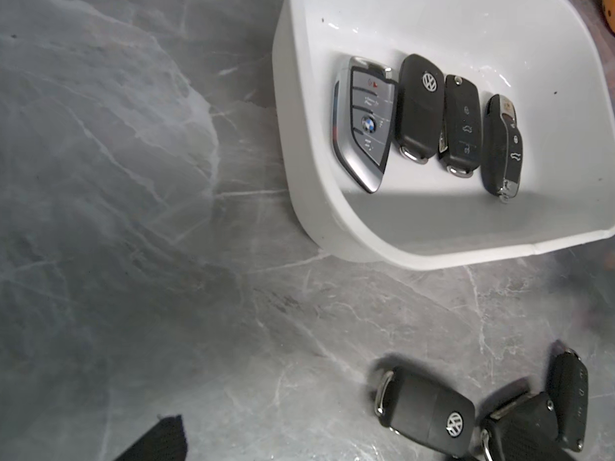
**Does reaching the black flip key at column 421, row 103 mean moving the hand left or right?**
Right

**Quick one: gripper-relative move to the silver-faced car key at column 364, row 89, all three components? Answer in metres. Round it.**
Right 0.01 metres, then up 0.08 metres, then forward 0.15 metres

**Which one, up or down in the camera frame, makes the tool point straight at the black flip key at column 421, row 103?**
Up

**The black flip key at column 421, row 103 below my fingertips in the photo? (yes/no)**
No

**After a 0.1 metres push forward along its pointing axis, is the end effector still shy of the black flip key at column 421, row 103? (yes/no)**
Yes

